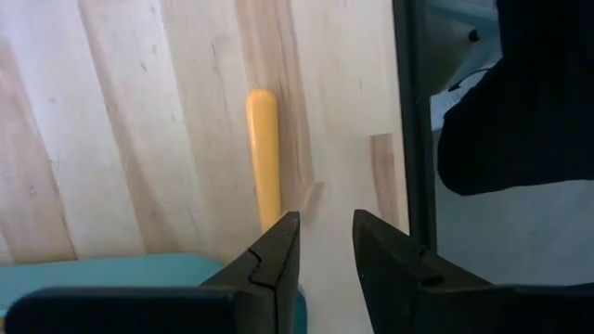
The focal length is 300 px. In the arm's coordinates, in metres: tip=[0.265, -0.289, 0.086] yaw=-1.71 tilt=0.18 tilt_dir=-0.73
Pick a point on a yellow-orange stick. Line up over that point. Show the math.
Yellow-orange stick: pixel (263, 152)
Where the gripper would land: (301, 169)
Offset right in the picture ≈ -0.025 m
Offset up in the picture ≈ 0.012 m
Picture right, in the arm's axes = (cos(yaw), sin(yaw)) = (cos(-1.71), sin(-1.71)) = (-0.139, -0.990)
Picture up, in the arm's axes = (-sin(yaw), cos(yaw)) = (0.990, -0.139)
Move = offset right × picture right + offset up × picture up = -0.025 × (-0.139, -0.990) + 0.012 × (0.990, -0.139) = (0.015, 0.023) m
Goal = tip + move = (0.265, -0.289) + (0.015, 0.023) = (0.280, -0.266) m
Distance to move = √(0.015² + 0.023²) = 0.027 m
Already lined up (within 0.02 m)? 0.027 ≥ 0.02, so no
